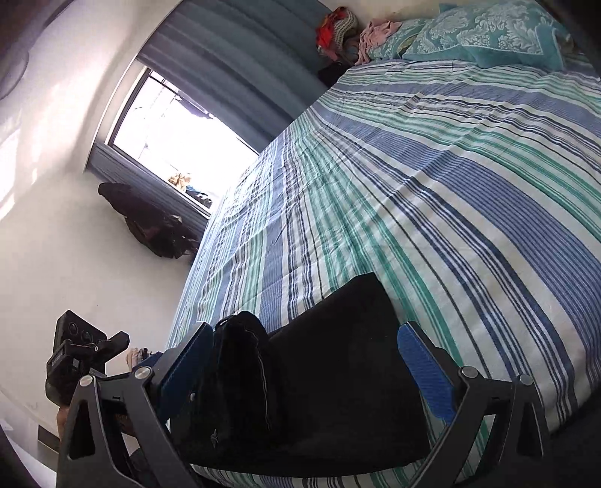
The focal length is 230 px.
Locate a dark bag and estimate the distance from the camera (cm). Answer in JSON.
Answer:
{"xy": [154, 225], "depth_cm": 213.6}

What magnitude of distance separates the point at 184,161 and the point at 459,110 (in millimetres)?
3453

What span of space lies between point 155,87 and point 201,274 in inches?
119.90

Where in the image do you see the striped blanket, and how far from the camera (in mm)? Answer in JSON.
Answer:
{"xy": [431, 180], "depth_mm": 250}

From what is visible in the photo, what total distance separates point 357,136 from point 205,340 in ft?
1.866

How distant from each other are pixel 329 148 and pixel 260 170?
25.59 inches

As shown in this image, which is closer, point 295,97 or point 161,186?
point 295,97

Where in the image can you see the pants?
[338, 375]

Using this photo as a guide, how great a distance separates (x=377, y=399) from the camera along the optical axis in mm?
142

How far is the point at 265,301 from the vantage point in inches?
15.17

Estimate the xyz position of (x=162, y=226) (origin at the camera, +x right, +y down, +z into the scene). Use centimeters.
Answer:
(-154.0, -34.7, 218.6)

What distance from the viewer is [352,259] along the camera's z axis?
11.20 inches

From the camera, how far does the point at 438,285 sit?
0.177 metres

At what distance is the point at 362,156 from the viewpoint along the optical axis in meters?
0.432

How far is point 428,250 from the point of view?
0.665ft

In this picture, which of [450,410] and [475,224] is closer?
[450,410]

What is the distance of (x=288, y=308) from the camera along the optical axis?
0.324 m

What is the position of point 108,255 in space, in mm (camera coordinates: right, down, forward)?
(-2060, -28, 1804)

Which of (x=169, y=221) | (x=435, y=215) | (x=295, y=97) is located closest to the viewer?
(x=435, y=215)

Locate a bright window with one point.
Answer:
(176, 138)

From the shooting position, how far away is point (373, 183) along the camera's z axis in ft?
1.148

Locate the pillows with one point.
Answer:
(484, 33)
